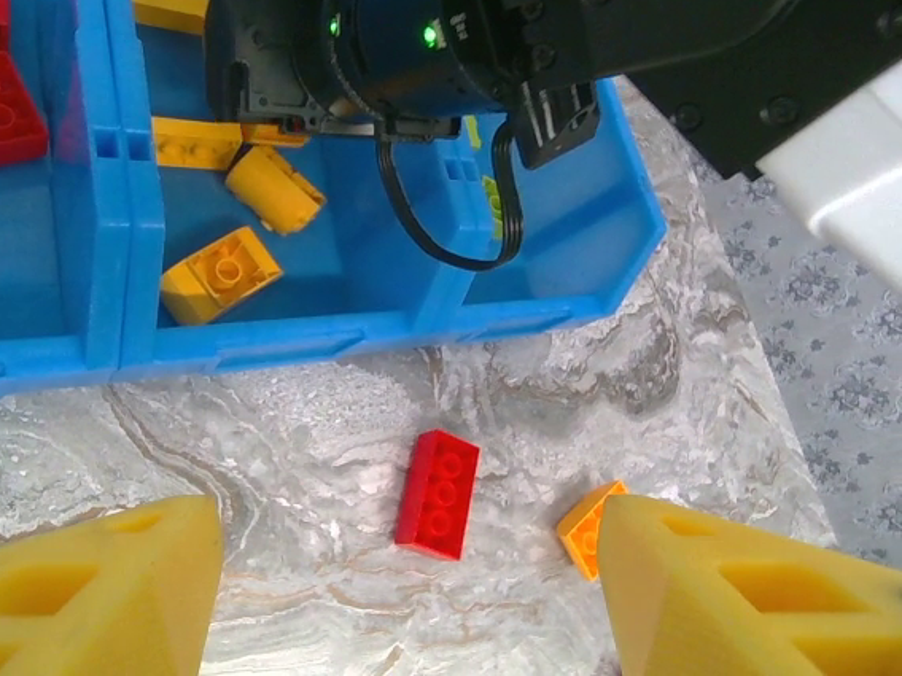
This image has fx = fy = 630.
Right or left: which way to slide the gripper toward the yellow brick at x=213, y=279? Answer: left
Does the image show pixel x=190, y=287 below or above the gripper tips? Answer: above
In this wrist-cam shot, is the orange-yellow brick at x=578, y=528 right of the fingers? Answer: yes
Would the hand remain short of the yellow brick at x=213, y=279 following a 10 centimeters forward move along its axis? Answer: yes
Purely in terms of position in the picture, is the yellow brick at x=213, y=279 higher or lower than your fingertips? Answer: higher
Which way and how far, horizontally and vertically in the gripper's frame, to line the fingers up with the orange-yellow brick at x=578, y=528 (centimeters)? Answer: 10.6 to the right, then 22.4 down
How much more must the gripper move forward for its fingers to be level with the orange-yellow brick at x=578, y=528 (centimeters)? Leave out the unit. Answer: 21.7
